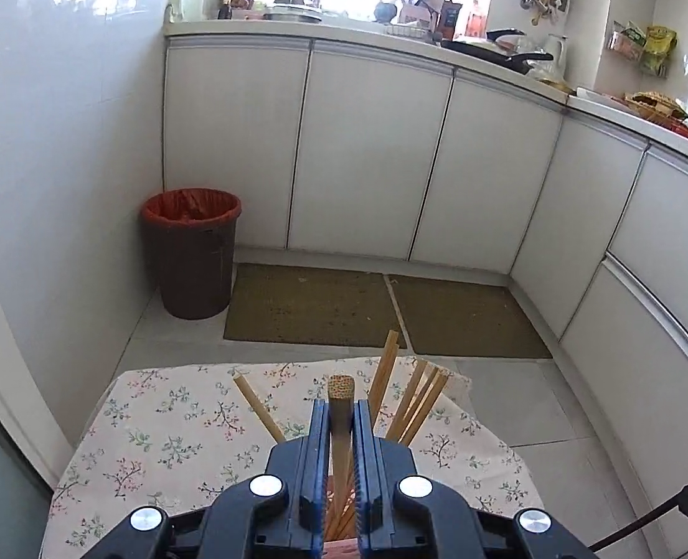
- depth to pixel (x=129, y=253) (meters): 0.86
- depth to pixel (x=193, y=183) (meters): 1.07
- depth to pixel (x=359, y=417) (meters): 0.11
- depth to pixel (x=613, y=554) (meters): 0.52
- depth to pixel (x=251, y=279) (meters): 1.20
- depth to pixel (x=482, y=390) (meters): 0.94
